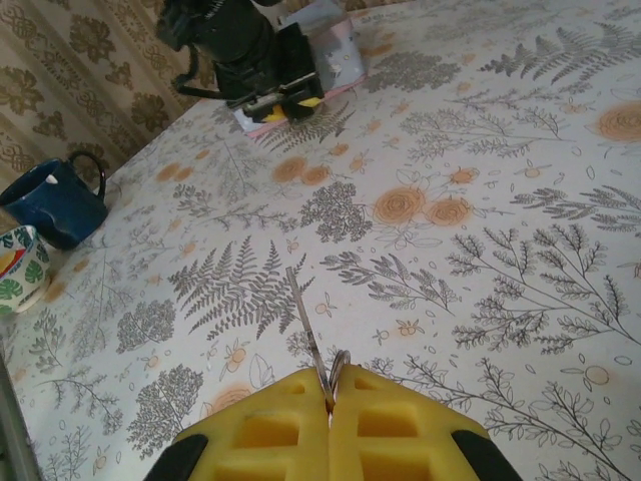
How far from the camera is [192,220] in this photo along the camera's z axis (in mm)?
423

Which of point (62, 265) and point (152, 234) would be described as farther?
point (62, 265)

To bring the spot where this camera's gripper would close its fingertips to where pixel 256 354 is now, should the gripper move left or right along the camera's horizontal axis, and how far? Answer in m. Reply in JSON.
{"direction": "left", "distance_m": 0.047}

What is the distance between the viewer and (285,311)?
286 mm

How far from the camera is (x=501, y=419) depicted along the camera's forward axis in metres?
0.186

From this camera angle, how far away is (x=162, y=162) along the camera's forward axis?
56.7 centimetres

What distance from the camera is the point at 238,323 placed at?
296 mm

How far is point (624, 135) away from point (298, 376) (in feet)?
0.982

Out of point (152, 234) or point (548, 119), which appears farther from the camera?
point (152, 234)

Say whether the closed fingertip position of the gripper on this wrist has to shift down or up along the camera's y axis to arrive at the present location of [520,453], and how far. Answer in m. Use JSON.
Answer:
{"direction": "down", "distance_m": 0.060}

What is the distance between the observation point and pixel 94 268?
44.1 cm

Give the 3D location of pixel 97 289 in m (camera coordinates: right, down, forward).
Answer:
(-0.238, 0.052, 0.409)

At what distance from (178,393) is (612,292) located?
27.6 cm

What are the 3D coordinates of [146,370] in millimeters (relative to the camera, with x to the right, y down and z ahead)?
(-137, 101, 302)

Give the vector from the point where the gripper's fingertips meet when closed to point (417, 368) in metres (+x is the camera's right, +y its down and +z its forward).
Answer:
(0.051, 0.036, 0.126)

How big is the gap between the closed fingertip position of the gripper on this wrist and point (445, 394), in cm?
13.5

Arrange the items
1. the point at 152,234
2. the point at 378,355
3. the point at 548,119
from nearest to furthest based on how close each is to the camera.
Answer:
1. the point at 378,355
2. the point at 548,119
3. the point at 152,234

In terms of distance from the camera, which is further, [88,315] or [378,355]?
[88,315]

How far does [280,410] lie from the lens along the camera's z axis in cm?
7.1

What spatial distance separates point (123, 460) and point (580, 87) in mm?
442

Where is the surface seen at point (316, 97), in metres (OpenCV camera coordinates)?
(-0.007, -0.147, 0.403)

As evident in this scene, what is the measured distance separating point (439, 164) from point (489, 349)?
166mm

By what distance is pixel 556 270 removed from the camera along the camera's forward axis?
22.4cm

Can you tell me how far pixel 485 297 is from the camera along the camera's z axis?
23.1 centimetres

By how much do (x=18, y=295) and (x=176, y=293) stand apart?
0.205m

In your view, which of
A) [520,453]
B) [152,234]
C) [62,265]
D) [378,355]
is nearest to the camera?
[520,453]

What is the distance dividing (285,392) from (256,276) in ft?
0.820
